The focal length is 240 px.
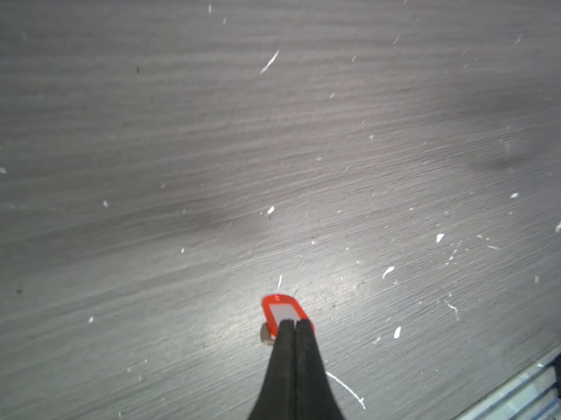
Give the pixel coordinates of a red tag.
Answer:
(281, 307)

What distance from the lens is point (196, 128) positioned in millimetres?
181

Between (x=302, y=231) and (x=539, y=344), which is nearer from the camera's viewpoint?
(x=302, y=231)

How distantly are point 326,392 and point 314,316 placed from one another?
0.518ft

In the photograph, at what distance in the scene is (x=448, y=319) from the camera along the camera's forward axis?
0.258 metres

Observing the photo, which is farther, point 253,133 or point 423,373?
point 423,373

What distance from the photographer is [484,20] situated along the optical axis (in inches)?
10.40

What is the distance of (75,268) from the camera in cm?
16.4

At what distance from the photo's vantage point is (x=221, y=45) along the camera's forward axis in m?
0.183

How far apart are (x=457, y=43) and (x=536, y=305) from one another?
0.335 m

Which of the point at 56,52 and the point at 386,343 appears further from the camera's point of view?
the point at 386,343

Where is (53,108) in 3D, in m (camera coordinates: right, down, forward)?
(-0.146, -0.062, 0.157)

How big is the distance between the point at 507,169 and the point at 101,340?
443 mm

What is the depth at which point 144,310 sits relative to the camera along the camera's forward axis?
0.175 m

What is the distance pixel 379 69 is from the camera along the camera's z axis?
22.4cm

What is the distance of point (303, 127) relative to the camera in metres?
0.204

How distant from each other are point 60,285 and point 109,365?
0.198ft

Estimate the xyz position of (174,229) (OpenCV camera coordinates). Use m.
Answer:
(-0.078, 0.013, 0.179)
